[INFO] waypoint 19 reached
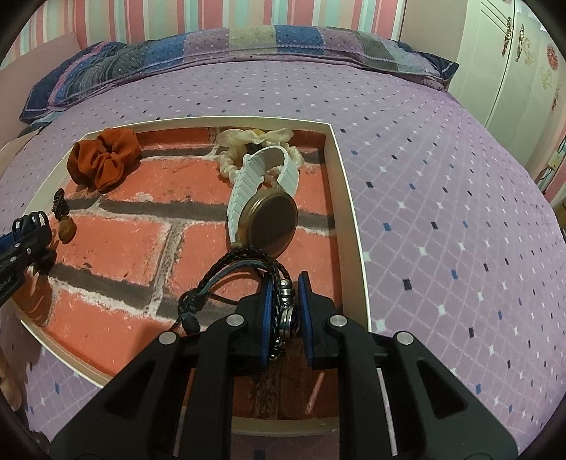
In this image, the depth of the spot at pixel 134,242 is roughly 142 mm.
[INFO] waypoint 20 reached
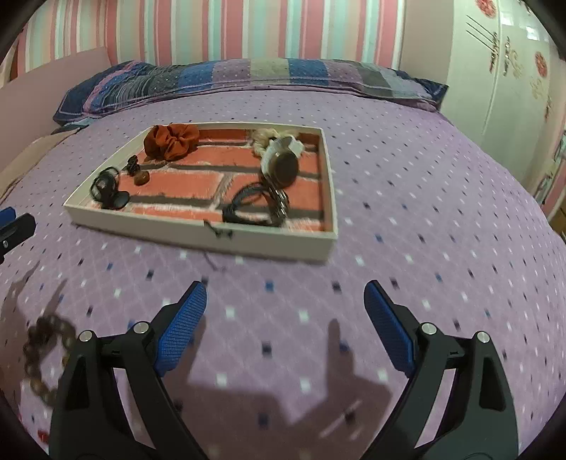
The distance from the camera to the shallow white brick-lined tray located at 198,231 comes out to 170 mm.
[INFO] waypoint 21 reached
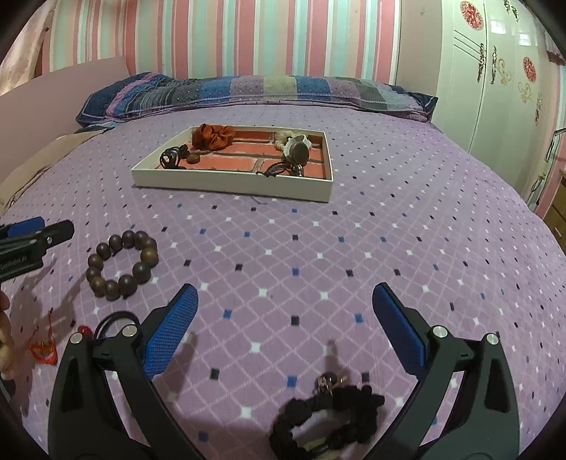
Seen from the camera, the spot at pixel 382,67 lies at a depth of 1249 mm.
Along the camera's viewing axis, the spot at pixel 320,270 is 204 mm out.
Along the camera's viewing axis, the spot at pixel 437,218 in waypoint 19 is 173 mm out.
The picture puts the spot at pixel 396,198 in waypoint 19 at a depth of 186 mm.
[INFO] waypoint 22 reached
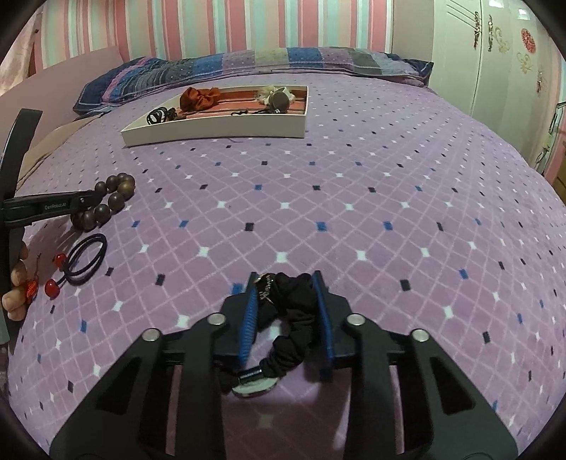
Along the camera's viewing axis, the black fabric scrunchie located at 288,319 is 98 mm out.
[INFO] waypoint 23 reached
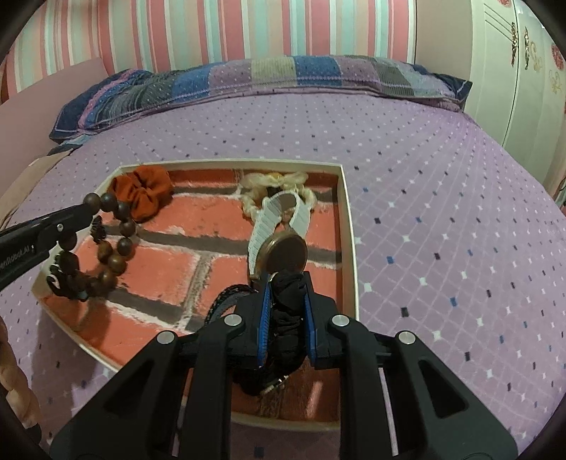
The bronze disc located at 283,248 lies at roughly 152 mm from the camera.
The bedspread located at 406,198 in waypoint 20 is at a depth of 252 mm.
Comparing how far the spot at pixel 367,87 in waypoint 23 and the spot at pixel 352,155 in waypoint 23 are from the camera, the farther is the spot at pixel 367,87 in waypoint 23.
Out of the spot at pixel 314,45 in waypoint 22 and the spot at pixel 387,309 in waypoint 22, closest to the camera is the spot at pixel 387,309 in waypoint 22.
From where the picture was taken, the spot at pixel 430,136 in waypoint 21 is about 709 mm away.
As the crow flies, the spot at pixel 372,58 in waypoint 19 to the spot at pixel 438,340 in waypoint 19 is 905 mm.
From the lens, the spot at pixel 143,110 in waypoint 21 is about 905 mm away.
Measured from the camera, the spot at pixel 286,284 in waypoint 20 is 167 mm away.
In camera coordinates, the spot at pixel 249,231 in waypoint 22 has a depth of 155 mm.
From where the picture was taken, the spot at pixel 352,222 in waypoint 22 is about 160 mm away.
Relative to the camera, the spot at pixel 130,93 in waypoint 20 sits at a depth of 726 mm.
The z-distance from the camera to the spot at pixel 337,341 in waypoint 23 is 67 mm.
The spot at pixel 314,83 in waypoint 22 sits 617 mm from the camera.
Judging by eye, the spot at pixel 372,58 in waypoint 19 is 604 mm from the camera.
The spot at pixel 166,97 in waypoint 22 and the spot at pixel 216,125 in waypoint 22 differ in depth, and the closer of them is the spot at pixel 216,125 in waypoint 22.
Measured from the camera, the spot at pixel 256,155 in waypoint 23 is 316 mm away.
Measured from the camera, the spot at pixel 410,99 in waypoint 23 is 668 mm away.
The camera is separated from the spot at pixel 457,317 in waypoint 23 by 127 mm.
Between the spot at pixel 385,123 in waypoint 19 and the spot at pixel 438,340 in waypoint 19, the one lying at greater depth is the spot at pixel 385,123 in waypoint 19.
